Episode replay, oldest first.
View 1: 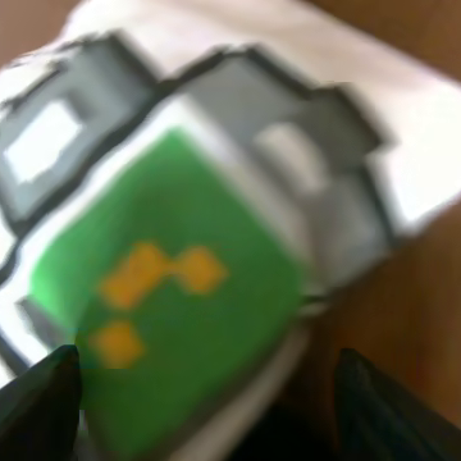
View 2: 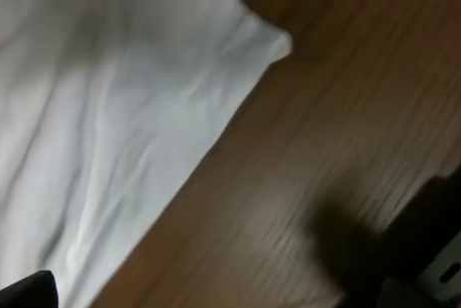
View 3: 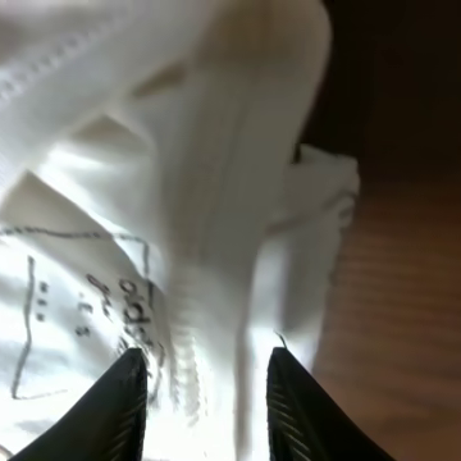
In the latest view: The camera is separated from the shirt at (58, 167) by 9 cm.
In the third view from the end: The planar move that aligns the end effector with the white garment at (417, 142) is 5 cm to the right and 5 cm up.
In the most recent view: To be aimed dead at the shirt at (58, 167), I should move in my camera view up.
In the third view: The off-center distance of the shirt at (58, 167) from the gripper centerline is 3 cm to the left.
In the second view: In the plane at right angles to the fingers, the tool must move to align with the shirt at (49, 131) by 12 cm to the left and 1 cm up.
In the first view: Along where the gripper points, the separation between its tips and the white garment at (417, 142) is 2 cm.
